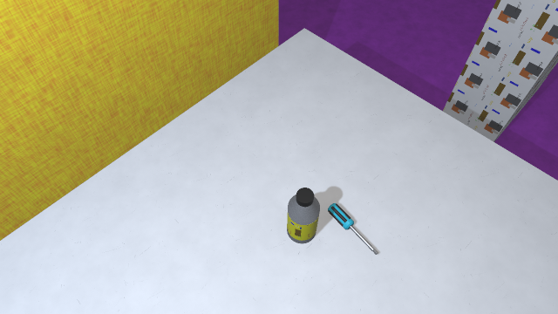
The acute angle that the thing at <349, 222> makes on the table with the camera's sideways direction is 52°.
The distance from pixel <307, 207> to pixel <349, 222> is 5.1 in.
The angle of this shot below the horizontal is 55°.
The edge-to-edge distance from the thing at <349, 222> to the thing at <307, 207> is 1.3 in.
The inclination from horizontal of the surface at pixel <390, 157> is 0°.
